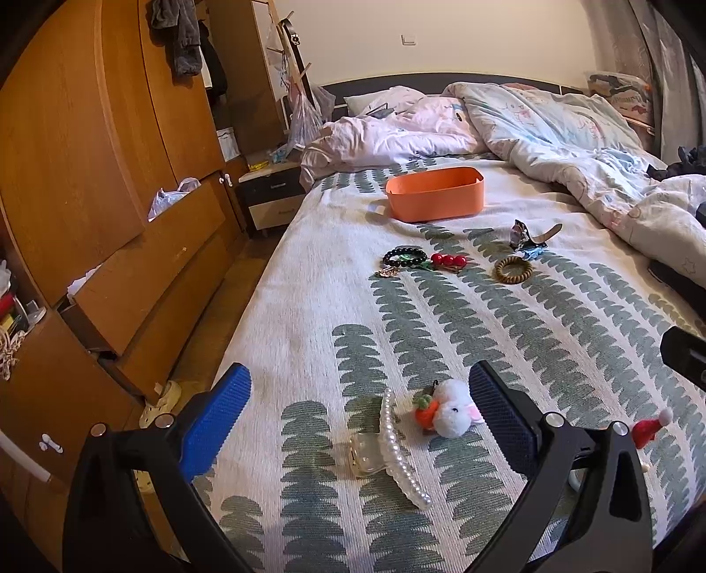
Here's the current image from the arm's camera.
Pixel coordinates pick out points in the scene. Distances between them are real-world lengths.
distance from the spot at pixel column 471, row 414 to the spot at pixel column 250, row 178 is roughly 1.628m
Measured from the camera, the farther of the spot at pixel column 496, row 467 and the spot at pixel column 250, row 178 is the spot at pixel column 250, row 178.
The distance between the camera and the spot at pixel column 471, row 414 comes out to 0.183m.
In this image, the depth of the spot at pixel column 245, row 116 is roughly 1.459m.
The camera sees the spot at pixel column 433, row 258 at a depth of 0.392m.
Between the spot at pixel column 416, row 93 and the spot at pixel column 397, row 377, the one closer to the camera is the spot at pixel column 397, row 377.
